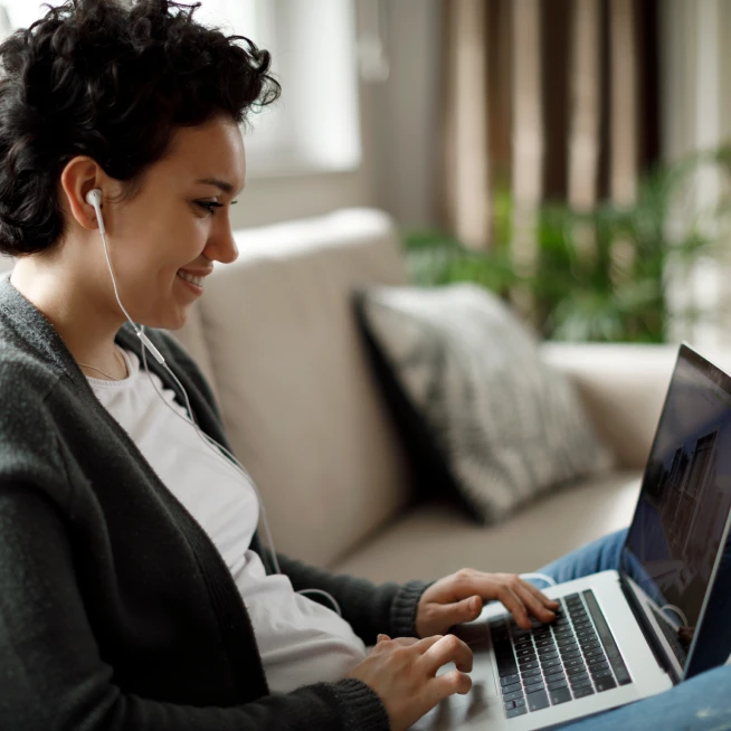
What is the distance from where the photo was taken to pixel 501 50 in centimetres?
284

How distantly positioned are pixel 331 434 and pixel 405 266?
0.69m

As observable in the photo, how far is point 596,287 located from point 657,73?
856 mm

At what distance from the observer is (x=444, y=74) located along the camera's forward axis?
2848 mm

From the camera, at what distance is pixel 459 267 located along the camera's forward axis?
2557 mm

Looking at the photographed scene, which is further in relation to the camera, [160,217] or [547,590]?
[547,590]

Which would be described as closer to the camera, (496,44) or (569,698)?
(569,698)

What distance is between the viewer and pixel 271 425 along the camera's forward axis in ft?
4.72

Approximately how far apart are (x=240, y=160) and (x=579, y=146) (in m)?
2.22

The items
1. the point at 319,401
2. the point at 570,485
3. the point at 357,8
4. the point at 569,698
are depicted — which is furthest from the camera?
the point at 357,8

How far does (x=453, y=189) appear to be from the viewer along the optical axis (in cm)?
291

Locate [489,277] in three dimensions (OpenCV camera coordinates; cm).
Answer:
(34, -24, 260)

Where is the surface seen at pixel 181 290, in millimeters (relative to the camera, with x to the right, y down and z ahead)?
(-184, -76, 940)

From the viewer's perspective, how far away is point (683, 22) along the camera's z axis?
304 centimetres

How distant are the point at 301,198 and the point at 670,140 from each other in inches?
55.1

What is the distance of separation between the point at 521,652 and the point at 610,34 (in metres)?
2.43

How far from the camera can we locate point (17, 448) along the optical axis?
71cm

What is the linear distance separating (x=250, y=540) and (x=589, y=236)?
6.40 feet

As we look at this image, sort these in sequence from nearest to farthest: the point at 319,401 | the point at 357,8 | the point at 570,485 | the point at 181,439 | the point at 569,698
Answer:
the point at 569,698
the point at 181,439
the point at 319,401
the point at 570,485
the point at 357,8

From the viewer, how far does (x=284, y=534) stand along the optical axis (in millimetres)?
1413

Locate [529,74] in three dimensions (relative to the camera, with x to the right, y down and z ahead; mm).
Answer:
(493, -876, 2822)

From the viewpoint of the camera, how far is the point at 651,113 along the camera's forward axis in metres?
3.09

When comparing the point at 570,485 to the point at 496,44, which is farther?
the point at 496,44
